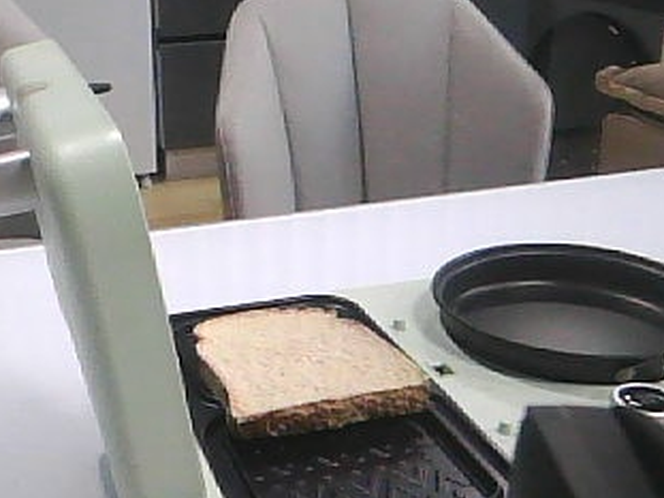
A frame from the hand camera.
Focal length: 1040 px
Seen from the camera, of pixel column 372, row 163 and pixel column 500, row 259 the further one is pixel column 372, row 163.
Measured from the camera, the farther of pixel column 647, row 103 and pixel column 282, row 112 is pixel column 647, row 103.
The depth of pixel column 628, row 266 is 702 mm.
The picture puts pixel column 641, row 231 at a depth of 977 mm.
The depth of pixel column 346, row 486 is 494 mm.
